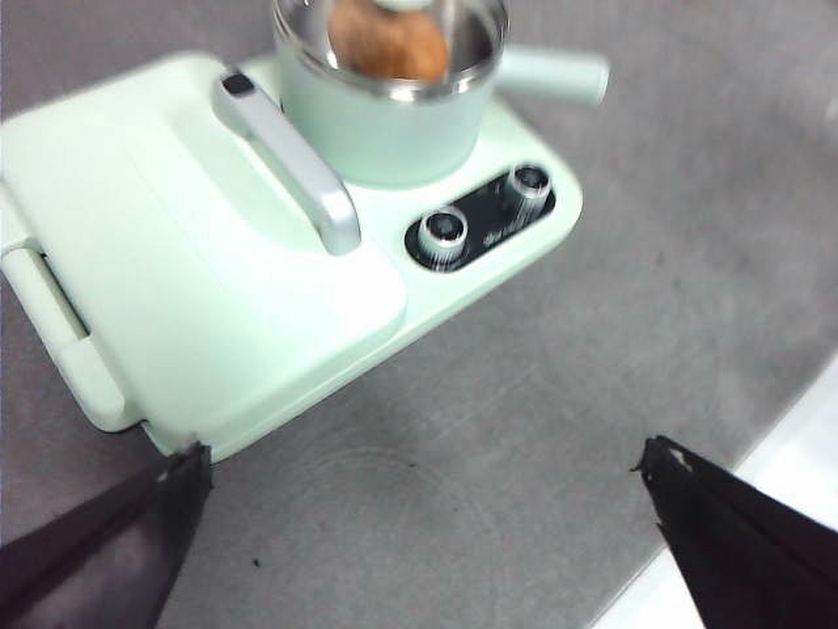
Which way should you move, and how far in each direction, so you point directly at the orange-brown potato at 389,46? Report lengths in inches. Answer: Left by 1.1 inches; up by 3.9 inches.
Ignoring left-right and up-down, how far ahead of the fingers along the gripper's pointing direction is the orange-brown potato at 389,46? Report lengths in inches. Answer: Approx. 12.6 inches.
